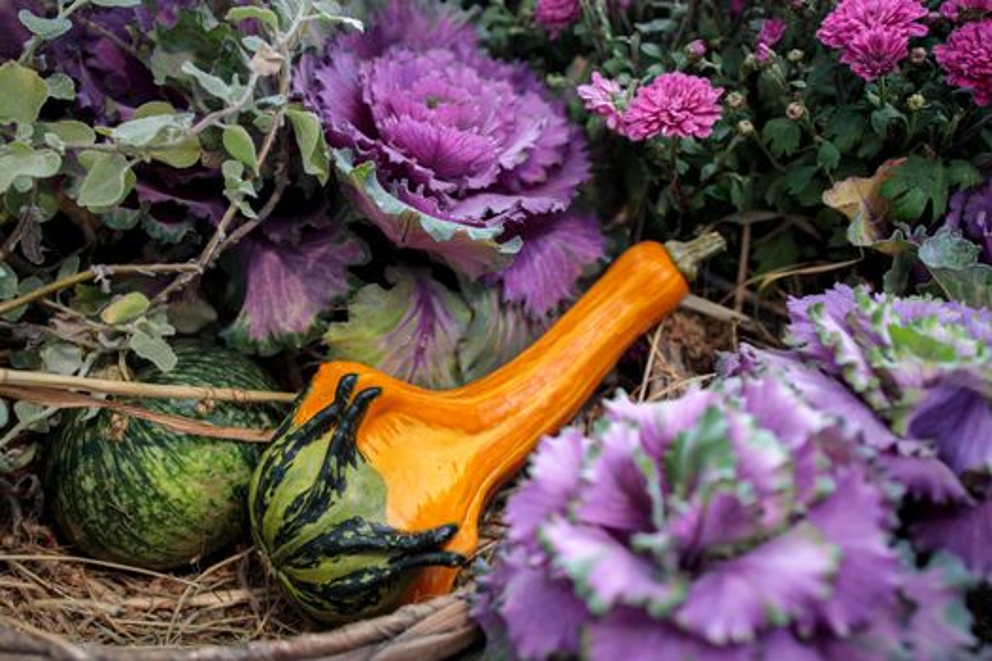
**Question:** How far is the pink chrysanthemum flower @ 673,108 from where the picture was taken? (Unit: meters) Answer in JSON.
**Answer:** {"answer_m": 0.69}

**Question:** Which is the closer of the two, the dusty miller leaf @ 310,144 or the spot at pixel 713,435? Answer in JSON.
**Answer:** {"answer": "spot at pixel 713,435"}

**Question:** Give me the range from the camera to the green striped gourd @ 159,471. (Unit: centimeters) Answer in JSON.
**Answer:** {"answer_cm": 67}

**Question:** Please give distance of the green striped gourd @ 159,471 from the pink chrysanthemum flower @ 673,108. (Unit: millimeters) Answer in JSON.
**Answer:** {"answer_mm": 270}

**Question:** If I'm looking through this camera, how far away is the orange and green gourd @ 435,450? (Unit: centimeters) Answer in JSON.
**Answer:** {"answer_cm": 68}

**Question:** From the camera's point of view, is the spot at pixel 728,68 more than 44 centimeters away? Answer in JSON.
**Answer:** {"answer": true}

